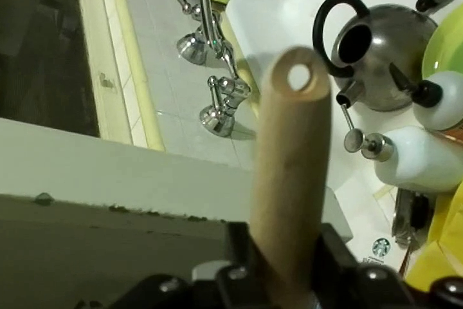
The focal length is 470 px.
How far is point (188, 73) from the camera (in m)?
0.940
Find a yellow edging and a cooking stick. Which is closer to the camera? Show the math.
Yellow edging: pixel (127, 27), depth ≈ 93.3 cm
Cooking stick: pixel (295, 111), depth ≈ 13.2 cm
Compare the depths: 13.2 < 93.3
Answer: cooking stick
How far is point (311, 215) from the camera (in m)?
0.148
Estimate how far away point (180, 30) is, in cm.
101.7
